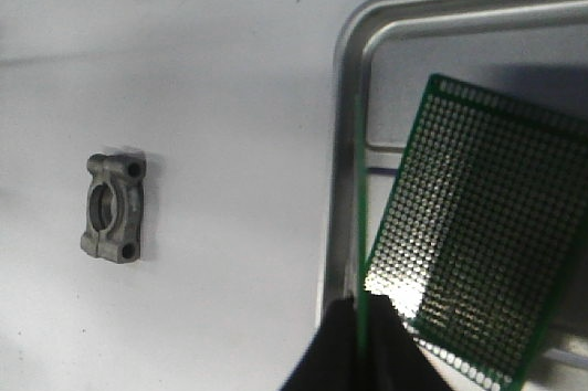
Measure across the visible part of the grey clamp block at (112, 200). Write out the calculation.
Physical size: about 5.2 cm
Endpoints: (109, 260), (116, 154)
Size in pixels = sqrt((116 - 109)^2 + (260 - 154)^2) = 106 px
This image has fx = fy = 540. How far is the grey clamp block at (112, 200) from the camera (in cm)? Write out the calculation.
Distance = focal length * physical size / size in pixels = 540 * 5.2 / 106 = 26.5 cm
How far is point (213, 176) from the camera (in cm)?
23.8
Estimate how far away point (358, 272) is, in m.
0.131
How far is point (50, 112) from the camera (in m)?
0.337
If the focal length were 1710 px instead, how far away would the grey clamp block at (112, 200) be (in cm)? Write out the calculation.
Distance = focal length * physical size / size in pixels = 1710 * 5.2 / 106 = 83.9 cm
